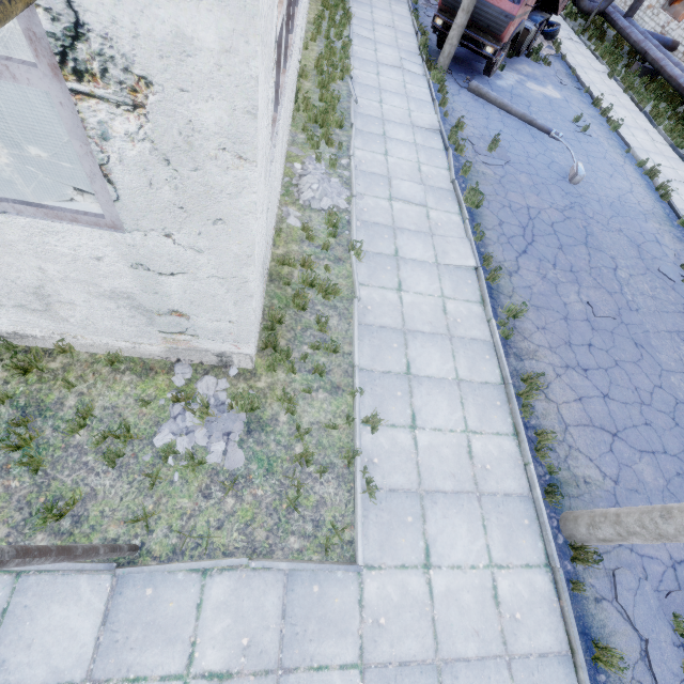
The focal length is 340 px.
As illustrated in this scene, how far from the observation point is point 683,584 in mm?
5578

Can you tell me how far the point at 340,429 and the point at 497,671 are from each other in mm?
3692

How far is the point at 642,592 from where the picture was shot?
5305mm

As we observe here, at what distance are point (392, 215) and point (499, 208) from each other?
11.7 ft

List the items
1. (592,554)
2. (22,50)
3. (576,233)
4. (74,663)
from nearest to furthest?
(74,663) < (592,554) < (22,50) < (576,233)

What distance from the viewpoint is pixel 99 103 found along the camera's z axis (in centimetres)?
228

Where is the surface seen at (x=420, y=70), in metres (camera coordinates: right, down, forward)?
(3.11, -10.76, 13.52)

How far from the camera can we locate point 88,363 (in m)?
5.19

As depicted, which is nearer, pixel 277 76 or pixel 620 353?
pixel 277 76

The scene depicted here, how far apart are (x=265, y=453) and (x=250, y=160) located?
157 inches

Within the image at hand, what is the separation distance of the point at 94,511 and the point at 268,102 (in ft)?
16.7

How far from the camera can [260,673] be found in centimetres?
393

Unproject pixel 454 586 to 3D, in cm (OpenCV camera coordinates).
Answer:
(159, 344, 481)

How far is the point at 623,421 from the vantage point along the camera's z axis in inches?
275

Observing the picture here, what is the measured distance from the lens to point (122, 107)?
2305 millimetres

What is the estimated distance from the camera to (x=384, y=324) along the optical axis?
6840mm

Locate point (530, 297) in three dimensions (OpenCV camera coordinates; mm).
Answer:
(4546, -1069, 8242)

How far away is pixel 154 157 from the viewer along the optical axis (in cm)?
260

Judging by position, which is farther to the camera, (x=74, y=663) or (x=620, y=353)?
(x=620, y=353)

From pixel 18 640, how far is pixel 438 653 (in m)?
4.80

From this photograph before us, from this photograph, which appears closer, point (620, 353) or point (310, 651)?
point (310, 651)

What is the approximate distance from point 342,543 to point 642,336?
8846 mm

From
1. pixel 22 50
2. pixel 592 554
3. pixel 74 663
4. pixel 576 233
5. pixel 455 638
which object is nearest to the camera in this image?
pixel 74 663
